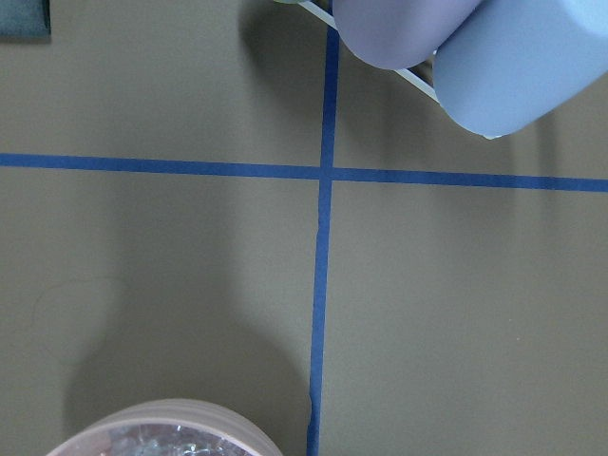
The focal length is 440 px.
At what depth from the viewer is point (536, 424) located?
1.202 ft

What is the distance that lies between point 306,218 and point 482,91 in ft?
0.519

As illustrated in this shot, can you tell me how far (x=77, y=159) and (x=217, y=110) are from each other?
0.116m

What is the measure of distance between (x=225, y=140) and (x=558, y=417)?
35.7 centimetres

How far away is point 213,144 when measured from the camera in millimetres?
345

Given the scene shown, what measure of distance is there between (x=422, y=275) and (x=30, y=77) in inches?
13.54

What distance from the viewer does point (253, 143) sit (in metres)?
0.345

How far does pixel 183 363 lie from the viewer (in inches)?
14.06

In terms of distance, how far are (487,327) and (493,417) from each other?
77 mm

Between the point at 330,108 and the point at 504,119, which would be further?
the point at 330,108

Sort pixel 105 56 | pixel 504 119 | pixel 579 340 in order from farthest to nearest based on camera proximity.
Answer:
pixel 579 340 → pixel 105 56 → pixel 504 119

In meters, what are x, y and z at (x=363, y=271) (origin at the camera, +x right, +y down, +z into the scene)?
(0.047, 0.036, 0.354)

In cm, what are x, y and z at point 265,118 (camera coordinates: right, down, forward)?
(-3.1, -8.5, 34.4)

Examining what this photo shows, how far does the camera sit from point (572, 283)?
35.8cm

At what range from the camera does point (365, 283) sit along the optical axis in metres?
0.355

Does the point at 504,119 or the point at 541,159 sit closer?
the point at 504,119

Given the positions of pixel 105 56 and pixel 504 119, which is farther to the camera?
pixel 105 56

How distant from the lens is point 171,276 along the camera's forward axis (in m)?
0.352

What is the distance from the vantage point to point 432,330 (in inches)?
14.13

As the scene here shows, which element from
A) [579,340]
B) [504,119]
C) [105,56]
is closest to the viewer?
[504,119]

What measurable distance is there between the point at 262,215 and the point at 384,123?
0.120 metres

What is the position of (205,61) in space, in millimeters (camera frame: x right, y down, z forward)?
(-77, -128, 340)

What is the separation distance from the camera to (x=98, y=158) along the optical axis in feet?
1.128
